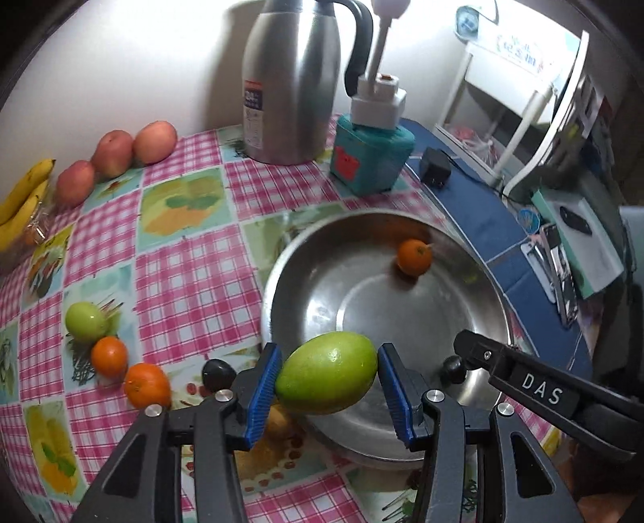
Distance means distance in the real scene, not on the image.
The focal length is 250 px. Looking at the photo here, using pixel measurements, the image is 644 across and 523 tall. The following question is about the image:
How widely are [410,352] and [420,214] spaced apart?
0.18 metres

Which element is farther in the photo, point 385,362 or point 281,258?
point 281,258

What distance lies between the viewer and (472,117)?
0.53 meters

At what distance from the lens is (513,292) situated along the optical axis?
265 millimetres

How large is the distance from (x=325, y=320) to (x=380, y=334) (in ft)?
0.17

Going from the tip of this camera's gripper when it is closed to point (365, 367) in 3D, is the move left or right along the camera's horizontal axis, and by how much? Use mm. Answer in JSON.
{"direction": "right", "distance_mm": 18}

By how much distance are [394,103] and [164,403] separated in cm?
33.5

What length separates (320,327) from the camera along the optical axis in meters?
0.20

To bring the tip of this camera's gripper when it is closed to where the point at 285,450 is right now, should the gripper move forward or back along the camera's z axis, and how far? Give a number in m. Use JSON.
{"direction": "forward", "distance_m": 0.023}

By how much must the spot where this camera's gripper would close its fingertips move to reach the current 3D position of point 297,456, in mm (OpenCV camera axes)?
(-21, 95, 22)

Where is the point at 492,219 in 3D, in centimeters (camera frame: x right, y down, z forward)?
(27.7, -10.7, 33.5)

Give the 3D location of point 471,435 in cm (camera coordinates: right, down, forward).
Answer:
(4.8, 5.1, 6.0)

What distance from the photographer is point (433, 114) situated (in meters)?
0.49

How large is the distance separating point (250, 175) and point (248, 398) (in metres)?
0.28

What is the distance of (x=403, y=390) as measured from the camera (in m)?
0.08

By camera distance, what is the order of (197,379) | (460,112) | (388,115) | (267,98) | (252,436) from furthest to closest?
(460,112)
(267,98)
(388,115)
(197,379)
(252,436)

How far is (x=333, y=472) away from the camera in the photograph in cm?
14.9

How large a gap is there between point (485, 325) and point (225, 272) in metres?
0.27

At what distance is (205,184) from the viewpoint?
26.8cm

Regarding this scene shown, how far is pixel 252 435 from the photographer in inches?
2.56

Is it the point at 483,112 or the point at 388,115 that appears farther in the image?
the point at 483,112

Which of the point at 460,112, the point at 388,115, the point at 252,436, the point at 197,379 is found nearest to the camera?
the point at 252,436

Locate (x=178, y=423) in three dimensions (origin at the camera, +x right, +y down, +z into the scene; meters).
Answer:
(-0.049, 0.047, 0.062)

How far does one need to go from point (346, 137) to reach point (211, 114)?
26.8 centimetres

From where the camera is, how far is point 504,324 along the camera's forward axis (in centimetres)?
20.0

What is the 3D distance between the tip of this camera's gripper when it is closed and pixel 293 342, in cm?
6.1

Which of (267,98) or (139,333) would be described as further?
(267,98)
